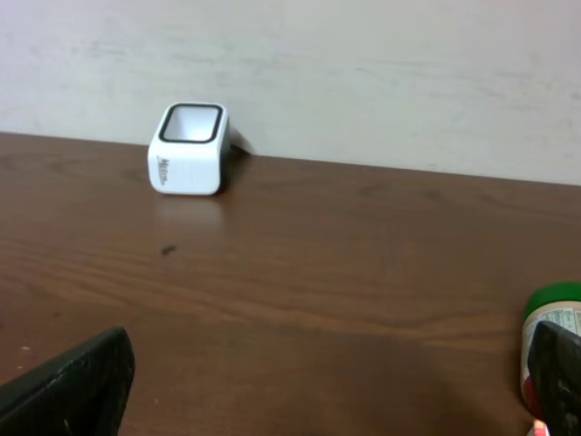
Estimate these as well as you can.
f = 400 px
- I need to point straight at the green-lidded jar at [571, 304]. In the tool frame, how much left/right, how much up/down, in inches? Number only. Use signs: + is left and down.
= -6.7, 3.8
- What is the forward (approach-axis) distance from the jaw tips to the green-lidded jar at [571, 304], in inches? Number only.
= 5.9
